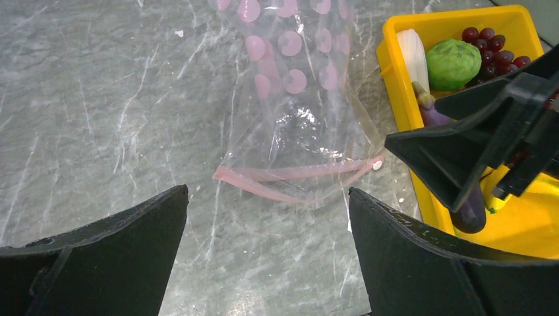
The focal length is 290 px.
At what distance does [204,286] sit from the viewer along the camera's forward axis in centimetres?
35.0

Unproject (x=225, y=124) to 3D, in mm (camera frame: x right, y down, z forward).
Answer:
(-73, -48, 390)

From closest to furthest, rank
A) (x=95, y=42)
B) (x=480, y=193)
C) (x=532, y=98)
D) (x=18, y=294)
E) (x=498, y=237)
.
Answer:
(x=18, y=294)
(x=532, y=98)
(x=480, y=193)
(x=95, y=42)
(x=498, y=237)

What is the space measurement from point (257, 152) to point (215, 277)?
0.169 meters

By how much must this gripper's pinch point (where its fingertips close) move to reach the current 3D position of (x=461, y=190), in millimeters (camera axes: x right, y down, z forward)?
(131, 4, 44)

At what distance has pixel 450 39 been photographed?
402 mm

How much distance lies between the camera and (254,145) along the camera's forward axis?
39.2cm

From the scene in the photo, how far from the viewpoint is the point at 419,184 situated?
40.1 cm

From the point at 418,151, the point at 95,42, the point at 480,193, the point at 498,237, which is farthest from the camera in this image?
the point at 498,237

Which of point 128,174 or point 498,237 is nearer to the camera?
point 128,174

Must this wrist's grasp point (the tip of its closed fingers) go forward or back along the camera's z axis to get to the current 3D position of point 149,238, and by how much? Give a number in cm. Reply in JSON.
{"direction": "back", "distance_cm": 4.3}

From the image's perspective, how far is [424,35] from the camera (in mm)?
425

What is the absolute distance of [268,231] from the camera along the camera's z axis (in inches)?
14.74

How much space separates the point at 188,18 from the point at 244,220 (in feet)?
0.979

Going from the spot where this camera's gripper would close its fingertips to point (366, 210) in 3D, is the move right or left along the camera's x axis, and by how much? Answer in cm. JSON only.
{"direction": "right", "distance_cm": 4.3}

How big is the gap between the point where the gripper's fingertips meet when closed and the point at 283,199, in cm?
22.7

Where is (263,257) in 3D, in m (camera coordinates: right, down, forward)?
(-0.020, 0.127, 0.368)

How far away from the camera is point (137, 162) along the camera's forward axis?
1.190 feet

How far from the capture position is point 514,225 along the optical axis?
43.2 cm

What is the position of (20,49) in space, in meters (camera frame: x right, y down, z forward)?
(-0.333, -0.143, 0.364)

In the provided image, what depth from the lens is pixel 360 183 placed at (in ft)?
1.335

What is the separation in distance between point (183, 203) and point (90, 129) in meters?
0.295

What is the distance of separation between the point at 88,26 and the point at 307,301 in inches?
18.55

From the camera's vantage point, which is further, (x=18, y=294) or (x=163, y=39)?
(x=163, y=39)

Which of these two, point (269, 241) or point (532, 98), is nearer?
point (532, 98)

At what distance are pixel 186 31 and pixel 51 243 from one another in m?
0.394

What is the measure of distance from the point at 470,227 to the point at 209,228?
0.322 metres
